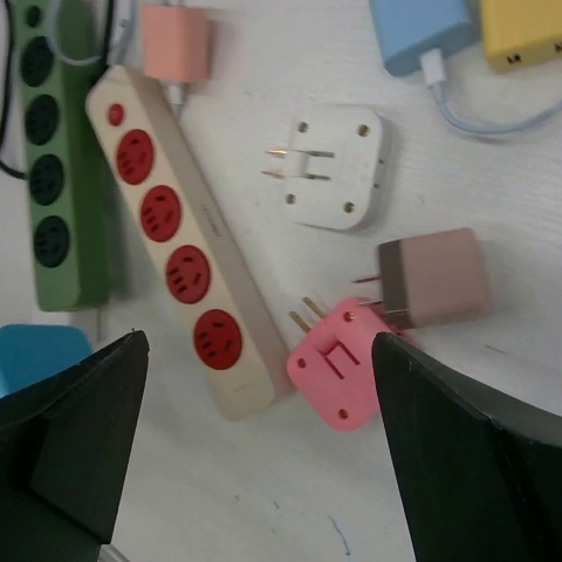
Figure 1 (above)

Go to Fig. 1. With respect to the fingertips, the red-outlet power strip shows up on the left side of the frame.
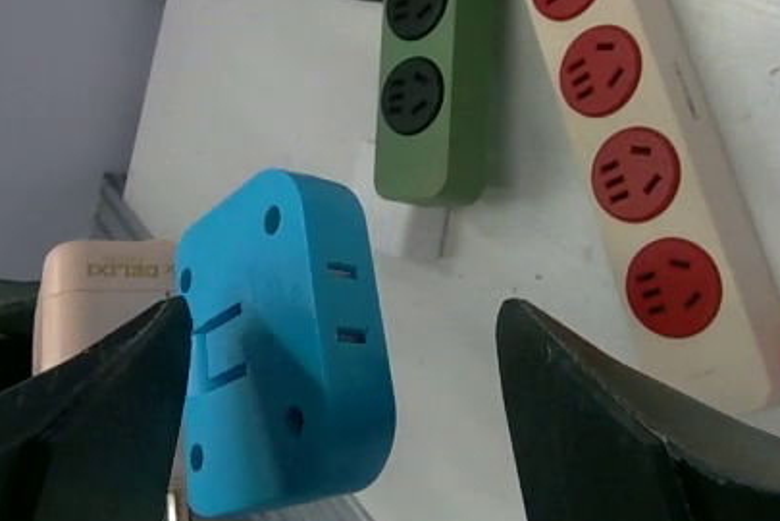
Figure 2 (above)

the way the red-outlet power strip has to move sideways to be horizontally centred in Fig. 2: left.
